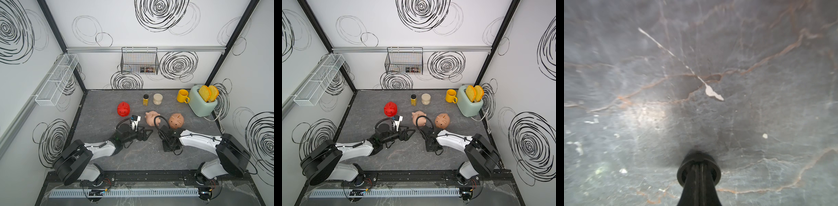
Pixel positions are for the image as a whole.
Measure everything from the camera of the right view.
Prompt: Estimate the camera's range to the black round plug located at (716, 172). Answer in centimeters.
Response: Roughly 9.6 centimeters.

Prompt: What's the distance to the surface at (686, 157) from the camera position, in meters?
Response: The camera is 0.099 meters from the surface at (686, 157).

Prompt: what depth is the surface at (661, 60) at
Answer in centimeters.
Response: I'd estimate 7.4 centimeters.

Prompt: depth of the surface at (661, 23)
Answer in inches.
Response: 2.7 inches from the camera.

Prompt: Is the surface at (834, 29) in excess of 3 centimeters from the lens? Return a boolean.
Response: True

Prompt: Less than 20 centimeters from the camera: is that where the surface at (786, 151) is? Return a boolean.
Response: True

